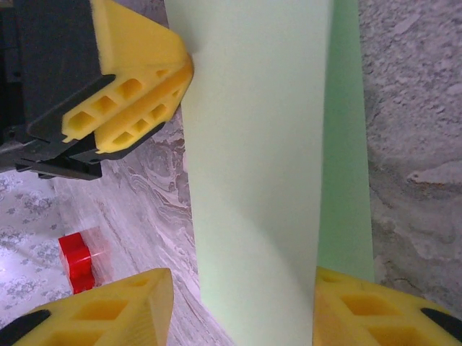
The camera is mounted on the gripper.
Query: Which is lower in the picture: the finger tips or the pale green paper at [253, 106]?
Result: The finger tips.
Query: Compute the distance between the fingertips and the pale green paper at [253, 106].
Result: 0.067 m.
